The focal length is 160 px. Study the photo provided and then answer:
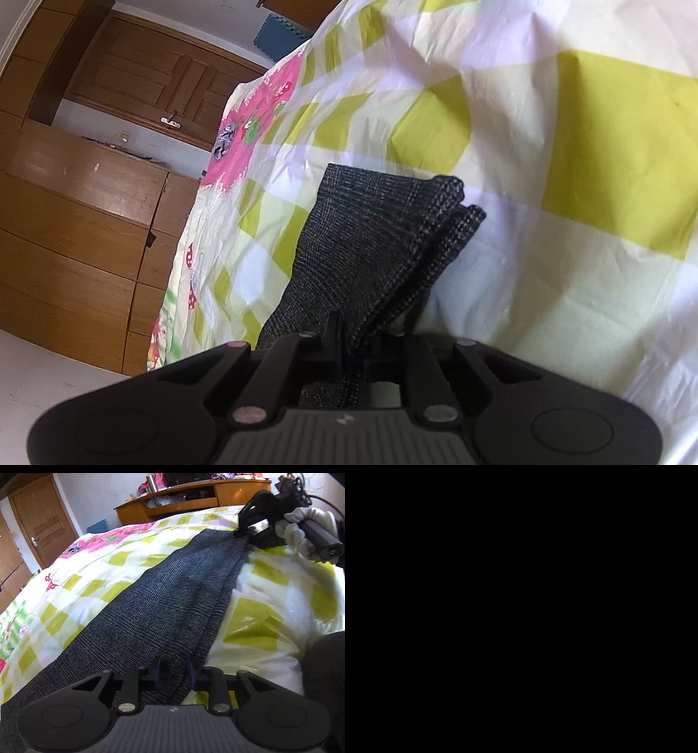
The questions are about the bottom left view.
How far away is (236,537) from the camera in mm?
283

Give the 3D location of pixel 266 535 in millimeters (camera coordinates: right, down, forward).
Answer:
(166, -158, 223)

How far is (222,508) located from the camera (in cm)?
49.9

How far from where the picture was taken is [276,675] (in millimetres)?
115

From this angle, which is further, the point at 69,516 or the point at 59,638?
the point at 69,516

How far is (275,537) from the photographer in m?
0.215

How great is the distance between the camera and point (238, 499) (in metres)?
0.725

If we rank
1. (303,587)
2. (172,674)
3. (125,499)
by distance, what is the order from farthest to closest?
(125,499), (303,587), (172,674)

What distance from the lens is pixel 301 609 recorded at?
150 mm

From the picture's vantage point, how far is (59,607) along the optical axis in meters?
0.312

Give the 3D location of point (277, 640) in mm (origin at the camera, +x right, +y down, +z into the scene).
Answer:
(102, 18, 135)

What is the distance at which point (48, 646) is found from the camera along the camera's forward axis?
0.221 m

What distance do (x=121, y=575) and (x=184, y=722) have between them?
0.304m

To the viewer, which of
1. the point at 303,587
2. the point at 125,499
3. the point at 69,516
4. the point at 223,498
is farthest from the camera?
the point at 69,516

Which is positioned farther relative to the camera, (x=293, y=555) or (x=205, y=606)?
(x=293, y=555)

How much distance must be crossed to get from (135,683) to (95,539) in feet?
3.330

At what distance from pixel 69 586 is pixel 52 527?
255.9cm

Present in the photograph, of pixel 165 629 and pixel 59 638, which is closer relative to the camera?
pixel 165 629

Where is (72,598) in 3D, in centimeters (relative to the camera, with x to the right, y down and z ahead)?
(-23.5, -5.6, 31.4)

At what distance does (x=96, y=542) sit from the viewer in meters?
0.695

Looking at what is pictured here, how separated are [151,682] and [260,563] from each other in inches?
9.04

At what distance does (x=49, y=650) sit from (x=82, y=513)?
2.706 m

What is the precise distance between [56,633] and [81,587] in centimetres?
14.4
